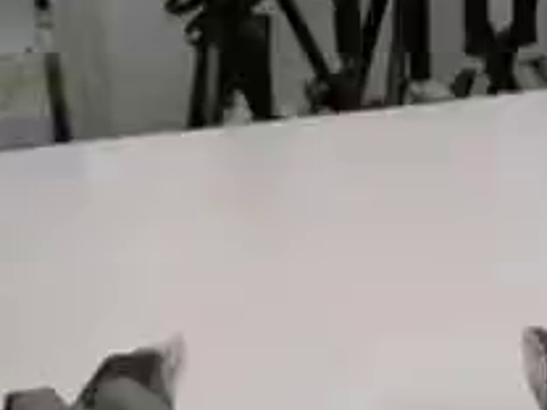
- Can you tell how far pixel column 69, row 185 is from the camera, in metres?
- The depth is 0.590 m.
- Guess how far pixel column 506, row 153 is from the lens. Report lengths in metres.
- I'd say 0.566 m.
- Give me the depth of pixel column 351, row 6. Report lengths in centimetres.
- 119.6 cm, roughly.
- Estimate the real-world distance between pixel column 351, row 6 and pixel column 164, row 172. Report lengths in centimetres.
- Just about 67.6 cm.
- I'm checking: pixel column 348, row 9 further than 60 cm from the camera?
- Yes
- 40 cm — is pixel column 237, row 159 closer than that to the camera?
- No
